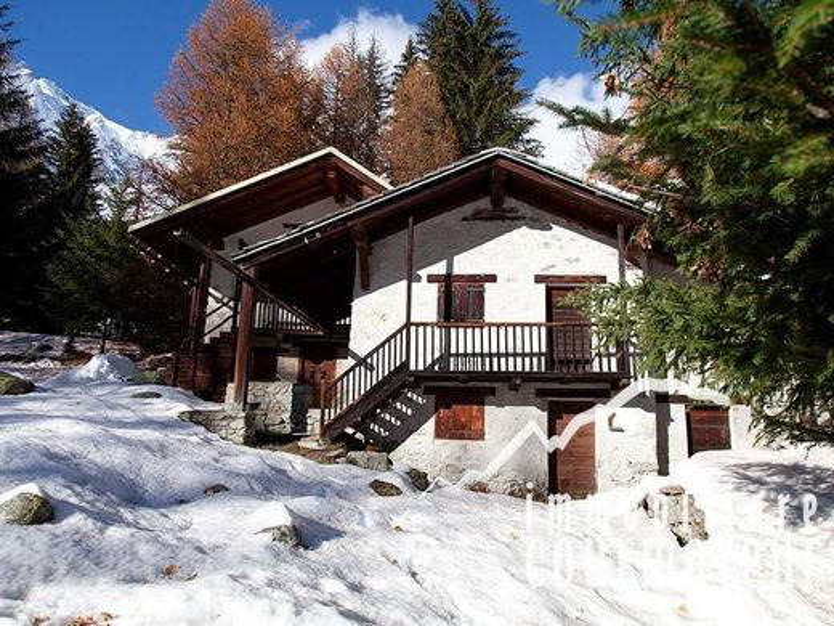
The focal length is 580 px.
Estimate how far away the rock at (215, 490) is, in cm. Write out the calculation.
Endpoints: (203, 493), (229, 487)
Real size ≈ 34.1 cm
Size in the image = √((229 − 203)² + (493 − 487)²) = 27 px
Distance = focal length × real size ÷ size in the image = 580 × 34.1 ÷ 27 = 732.5 cm
